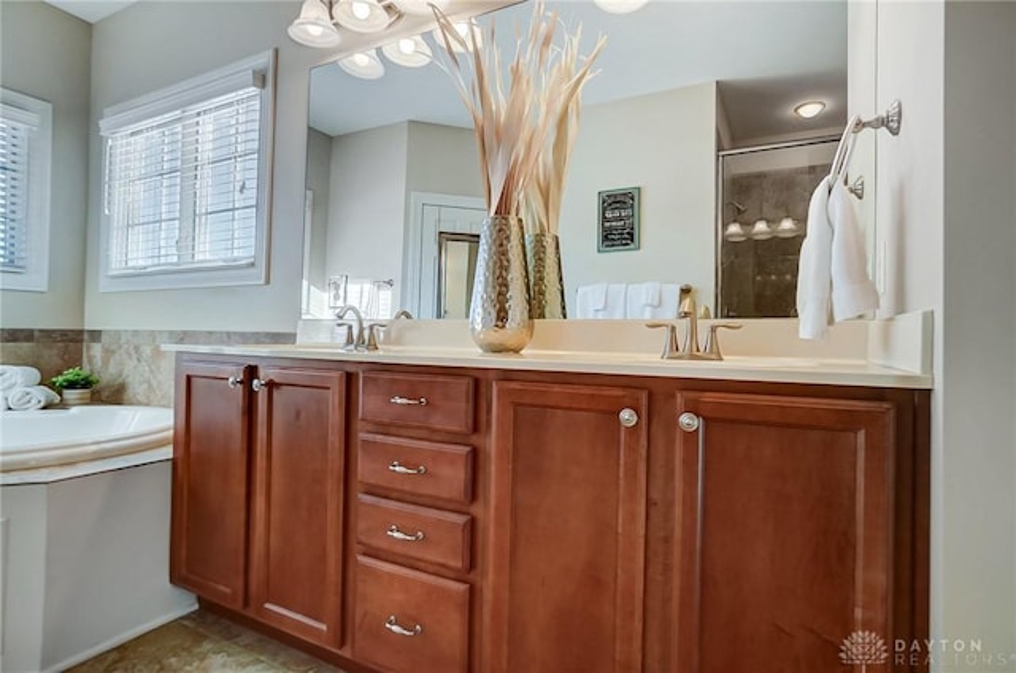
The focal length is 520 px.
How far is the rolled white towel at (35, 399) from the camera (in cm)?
259.4
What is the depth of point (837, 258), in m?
1.061
